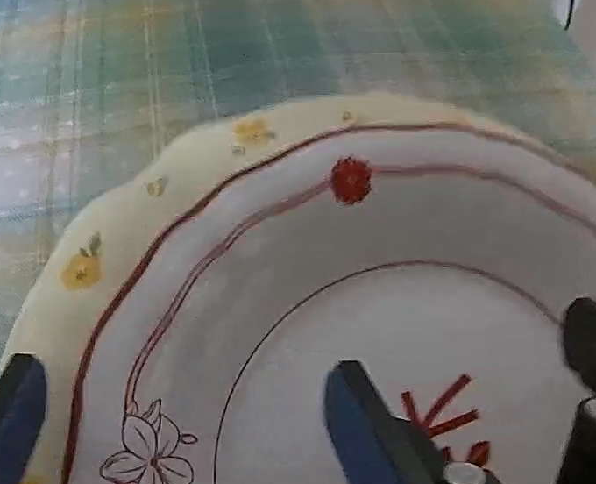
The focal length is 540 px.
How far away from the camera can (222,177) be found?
5.81 inches

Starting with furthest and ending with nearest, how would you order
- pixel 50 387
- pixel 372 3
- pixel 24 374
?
pixel 372 3
pixel 50 387
pixel 24 374

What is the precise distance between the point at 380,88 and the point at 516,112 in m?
0.065

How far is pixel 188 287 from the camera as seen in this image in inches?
5.14

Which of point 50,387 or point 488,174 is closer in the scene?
point 50,387

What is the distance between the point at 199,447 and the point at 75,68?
17.7cm

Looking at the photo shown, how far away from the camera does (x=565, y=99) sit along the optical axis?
0.770 ft

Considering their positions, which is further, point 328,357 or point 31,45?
point 31,45

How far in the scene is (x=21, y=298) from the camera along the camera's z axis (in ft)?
0.557

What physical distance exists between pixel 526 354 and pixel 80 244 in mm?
129

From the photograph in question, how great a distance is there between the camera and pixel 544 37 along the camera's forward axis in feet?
0.837

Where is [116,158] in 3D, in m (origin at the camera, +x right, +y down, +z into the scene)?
(-0.070, -0.033, 0.199)

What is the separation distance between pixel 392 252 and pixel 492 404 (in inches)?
2.05

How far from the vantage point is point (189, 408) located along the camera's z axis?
0.126m

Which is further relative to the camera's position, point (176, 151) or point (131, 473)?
point (176, 151)

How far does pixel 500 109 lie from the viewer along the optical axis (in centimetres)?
22.7

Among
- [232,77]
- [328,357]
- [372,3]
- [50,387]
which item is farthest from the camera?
[372,3]

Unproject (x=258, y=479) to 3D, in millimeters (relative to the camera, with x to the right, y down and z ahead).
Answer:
(-8, 61, 129)

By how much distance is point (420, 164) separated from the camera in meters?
0.149

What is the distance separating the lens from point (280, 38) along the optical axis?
0.771 ft

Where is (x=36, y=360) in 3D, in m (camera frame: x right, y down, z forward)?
(-0.052, 0.025, 0.098)

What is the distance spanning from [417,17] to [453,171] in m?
0.138

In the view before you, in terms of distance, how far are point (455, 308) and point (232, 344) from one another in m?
0.064
